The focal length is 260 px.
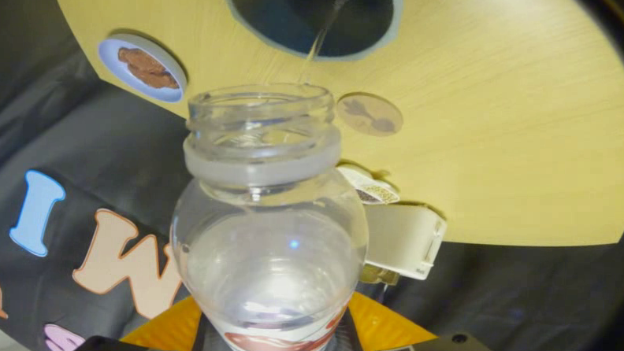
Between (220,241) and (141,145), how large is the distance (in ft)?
2.25

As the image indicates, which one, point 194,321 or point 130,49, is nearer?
point 194,321

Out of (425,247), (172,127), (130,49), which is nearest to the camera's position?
(130,49)

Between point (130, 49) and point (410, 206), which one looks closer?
point (130, 49)

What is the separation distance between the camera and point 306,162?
0.07 meters

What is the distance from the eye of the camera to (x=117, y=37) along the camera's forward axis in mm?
246

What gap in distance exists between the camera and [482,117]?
0.754ft

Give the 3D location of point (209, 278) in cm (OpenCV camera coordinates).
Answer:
(-3.0, 3.5, 6.7)

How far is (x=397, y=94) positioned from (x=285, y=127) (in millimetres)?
243

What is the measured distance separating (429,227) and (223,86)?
47.0cm

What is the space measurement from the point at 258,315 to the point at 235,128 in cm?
6.3

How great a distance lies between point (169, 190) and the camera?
2.021 feet

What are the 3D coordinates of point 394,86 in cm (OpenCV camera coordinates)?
(9.1, -11.1, 25.5)

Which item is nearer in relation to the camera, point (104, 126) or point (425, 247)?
point (425, 247)

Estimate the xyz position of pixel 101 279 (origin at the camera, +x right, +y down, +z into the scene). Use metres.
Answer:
(-0.596, 0.339, 0.495)

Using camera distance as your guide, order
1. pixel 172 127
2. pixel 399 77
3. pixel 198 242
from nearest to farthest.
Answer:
pixel 198 242 < pixel 399 77 < pixel 172 127

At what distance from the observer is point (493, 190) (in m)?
0.35

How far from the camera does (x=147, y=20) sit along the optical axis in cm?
23.2

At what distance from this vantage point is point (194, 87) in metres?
0.40

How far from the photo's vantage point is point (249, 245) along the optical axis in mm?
68

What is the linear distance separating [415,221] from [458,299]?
18.67 inches

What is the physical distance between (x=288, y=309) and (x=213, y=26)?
322 mm

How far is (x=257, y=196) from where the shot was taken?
0.07 meters
